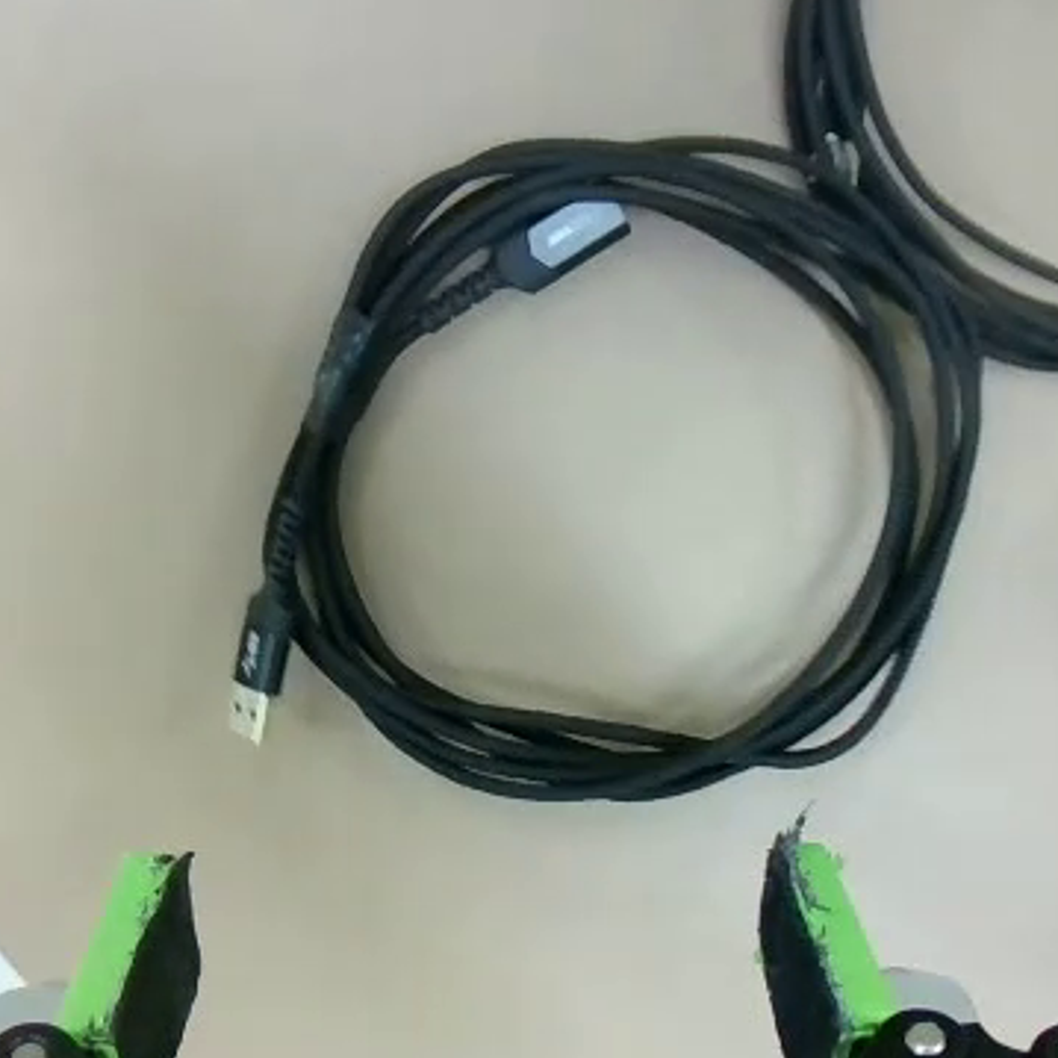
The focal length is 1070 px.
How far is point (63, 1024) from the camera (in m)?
0.112
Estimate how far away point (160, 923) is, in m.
0.138
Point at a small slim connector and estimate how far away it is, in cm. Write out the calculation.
Position in the image: (263, 652)
Edge pixels: (244, 738), (274, 597)
Size in the image = √((274 - 244)² + (738 - 597)²) = 144 px
True size ≈ 3.6 cm
Depth = focal length · true size / size in the image = 1070 · 3.6 / 144 = 26.8 cm
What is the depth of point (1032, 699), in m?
0.263
